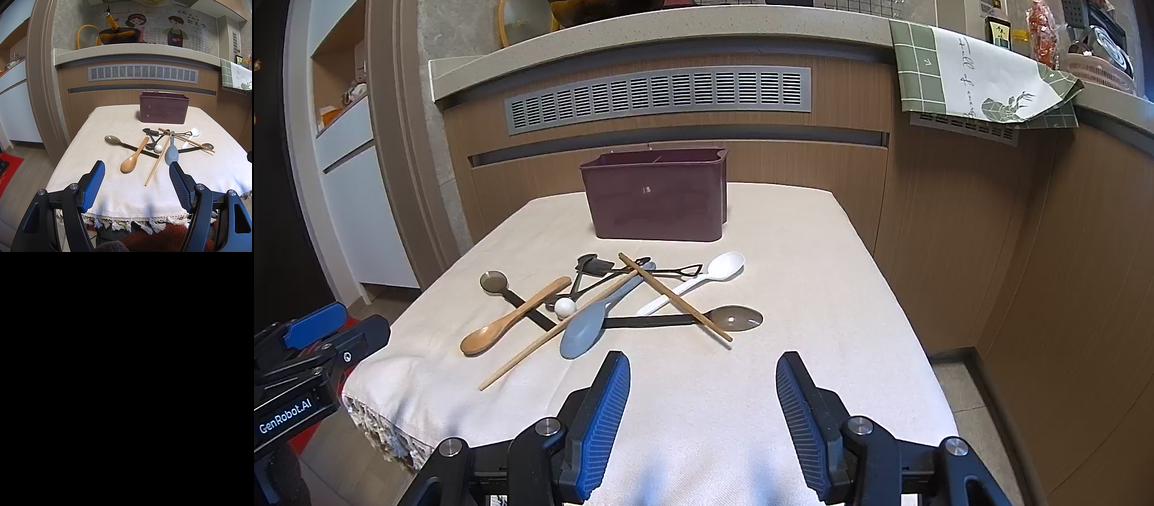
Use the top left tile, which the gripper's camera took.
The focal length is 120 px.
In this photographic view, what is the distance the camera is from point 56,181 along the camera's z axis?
21.9cm

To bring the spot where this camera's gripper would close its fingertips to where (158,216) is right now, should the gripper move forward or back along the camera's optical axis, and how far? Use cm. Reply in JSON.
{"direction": "forward", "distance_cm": 2.3}

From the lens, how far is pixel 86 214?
0.535 ft

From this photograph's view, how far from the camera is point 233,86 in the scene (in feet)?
1.494

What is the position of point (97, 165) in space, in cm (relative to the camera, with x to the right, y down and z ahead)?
(-2.7, 3.6, 10.5)

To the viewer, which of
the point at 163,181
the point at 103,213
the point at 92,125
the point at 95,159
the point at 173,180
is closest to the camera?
the point at 173,180

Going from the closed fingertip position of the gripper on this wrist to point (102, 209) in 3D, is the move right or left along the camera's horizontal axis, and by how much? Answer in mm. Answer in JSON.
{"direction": "left", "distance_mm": 56}

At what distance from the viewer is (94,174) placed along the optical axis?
91 mm

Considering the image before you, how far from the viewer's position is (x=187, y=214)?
0.144m

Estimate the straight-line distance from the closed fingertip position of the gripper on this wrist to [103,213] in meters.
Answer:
0.128

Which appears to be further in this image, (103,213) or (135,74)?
(135,74)

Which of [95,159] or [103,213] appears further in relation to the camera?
[95,159]

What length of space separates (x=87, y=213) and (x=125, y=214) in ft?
0.226

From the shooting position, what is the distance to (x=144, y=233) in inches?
5.94

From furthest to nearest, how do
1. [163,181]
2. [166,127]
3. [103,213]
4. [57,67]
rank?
[57,67]
[166,127]
[163,181]
[103,213]

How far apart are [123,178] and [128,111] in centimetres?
36.8

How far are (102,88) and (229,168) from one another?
2.132 feet

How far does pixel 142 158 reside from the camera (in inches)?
11.21

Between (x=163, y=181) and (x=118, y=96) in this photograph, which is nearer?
(x=163, y=181)

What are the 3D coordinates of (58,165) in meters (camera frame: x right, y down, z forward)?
(-0.181, 0.100, 0.265)

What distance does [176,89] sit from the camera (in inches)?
23.01

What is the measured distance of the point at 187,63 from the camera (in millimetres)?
506

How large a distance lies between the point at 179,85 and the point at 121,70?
312 millimetres

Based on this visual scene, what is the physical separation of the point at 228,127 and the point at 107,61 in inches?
35.87

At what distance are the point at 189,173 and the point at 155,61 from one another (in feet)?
1.724

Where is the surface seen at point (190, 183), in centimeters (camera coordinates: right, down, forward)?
(4.7, 4.3, 7.1)

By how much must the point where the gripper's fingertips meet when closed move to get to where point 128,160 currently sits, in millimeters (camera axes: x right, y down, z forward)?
(-7, 39, 140)
